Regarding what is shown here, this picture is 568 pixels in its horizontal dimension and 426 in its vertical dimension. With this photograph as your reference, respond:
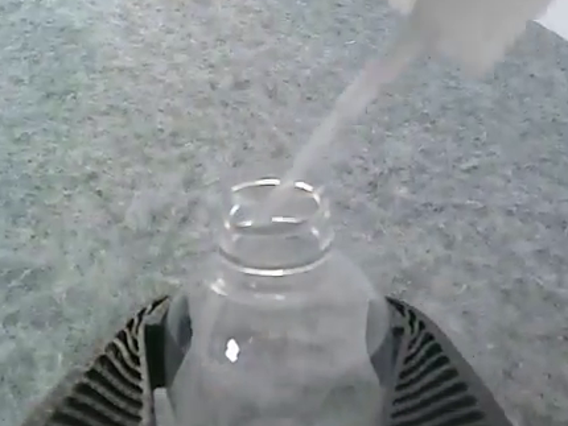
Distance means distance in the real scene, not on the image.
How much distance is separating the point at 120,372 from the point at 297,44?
296 millimetres

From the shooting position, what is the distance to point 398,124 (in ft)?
1.036

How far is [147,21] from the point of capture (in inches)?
13.53

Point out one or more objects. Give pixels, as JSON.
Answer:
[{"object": "open bottle", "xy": [266, 333]}]

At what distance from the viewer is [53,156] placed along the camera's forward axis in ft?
0.900

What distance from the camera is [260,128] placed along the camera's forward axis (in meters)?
0.300

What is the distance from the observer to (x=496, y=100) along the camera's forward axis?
338 millimetres

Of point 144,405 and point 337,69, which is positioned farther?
point 337,69

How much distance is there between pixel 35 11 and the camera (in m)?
0.335

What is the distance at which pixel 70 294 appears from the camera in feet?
0.765

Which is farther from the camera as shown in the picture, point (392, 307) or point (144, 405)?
point (392, 307)

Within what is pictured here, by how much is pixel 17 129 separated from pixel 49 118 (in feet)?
0.049

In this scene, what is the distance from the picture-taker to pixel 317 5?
0.380 meters

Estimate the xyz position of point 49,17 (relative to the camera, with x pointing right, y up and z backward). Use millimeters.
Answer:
(-130, 109, -333)

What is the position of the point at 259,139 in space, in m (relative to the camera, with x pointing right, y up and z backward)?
(-0.012, 0.037, -0.295)

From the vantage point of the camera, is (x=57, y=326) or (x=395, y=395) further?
(x=57, y=326)

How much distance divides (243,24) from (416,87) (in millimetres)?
111

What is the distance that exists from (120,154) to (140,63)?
0.068m
